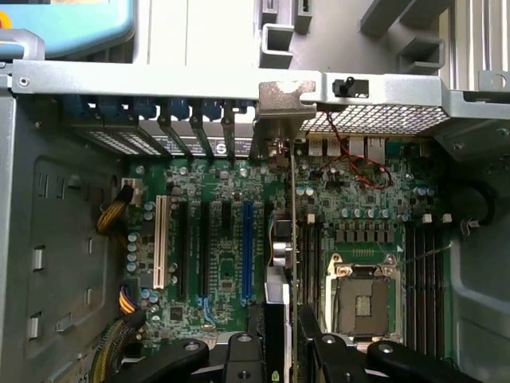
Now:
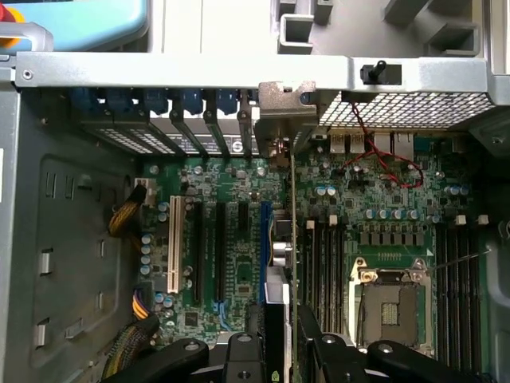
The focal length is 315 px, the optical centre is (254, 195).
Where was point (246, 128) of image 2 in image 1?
[229, 133]
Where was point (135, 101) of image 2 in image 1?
[125, 107]
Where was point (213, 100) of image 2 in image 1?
[199, 107]
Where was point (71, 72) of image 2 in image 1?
[66, 80]
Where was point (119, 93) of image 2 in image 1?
[109, 99]
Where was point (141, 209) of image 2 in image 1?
[127, 208]
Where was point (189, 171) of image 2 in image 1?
[174, 172]
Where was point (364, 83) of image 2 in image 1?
[336, 95]
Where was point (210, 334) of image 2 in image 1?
[195, 328]
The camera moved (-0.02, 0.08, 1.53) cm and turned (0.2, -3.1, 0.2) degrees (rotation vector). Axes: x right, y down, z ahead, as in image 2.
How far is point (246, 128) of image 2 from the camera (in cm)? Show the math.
In image 1: (229, 133)
Lens distortion: small
Without the rotation = (229, 133) rotated by (-0.2, 3.1, -0.2) degrees = (246, 134)
Disparity in y = 134 - 128 = 6 px, too small to triangulate
Depth by eye ~ 20.3 cm
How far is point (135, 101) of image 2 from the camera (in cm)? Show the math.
In image 1: (125, 107)
Lens distortion: small
Without the rotation = (125, 107) rotated by (-0.2, 3.1, -0.2) degrees = (144, 110)
Disparity in x = 144 - 135 = 9 px, too small to triangulate
Depth by eye ~ 18.7 cm
